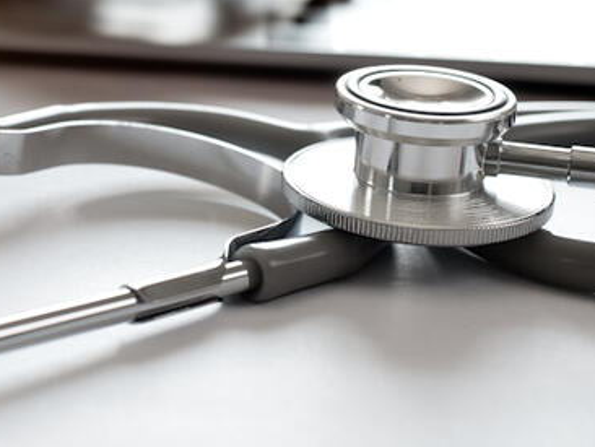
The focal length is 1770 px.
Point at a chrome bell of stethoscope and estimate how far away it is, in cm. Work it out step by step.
Location: (420, 163)
Opposite edges: (296, 153), (582, 166)
Apparent span = √((582 - 296)² + (166 - 153)²) = 286 px
True span ≈ 4.8 cm
Depth = focal length · true span / apparent span = 1770 · 4.8 / 286 = 29.7 cm
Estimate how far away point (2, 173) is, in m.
0.318
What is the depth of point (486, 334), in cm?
28.4
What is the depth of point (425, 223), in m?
0.288
